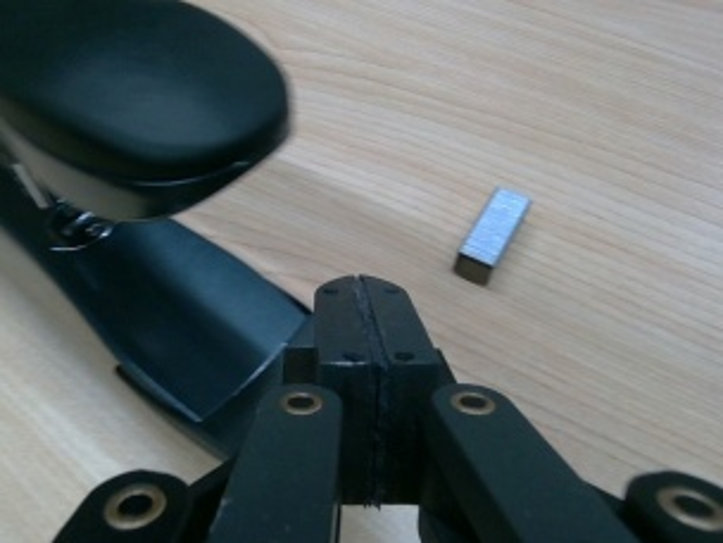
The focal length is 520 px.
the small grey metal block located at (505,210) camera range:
6.9 in
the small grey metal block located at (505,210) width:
0.5 in
